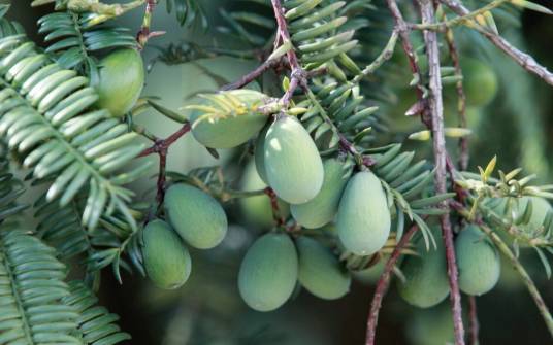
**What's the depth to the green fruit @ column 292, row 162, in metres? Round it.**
0.37 m.

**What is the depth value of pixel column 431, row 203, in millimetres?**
403 mm.

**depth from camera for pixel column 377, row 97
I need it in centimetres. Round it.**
53 cm.

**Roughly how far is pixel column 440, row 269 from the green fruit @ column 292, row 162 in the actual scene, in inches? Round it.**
4 in.

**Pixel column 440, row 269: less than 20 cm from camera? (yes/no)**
No.

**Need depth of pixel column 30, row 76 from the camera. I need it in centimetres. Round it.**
37 cm.

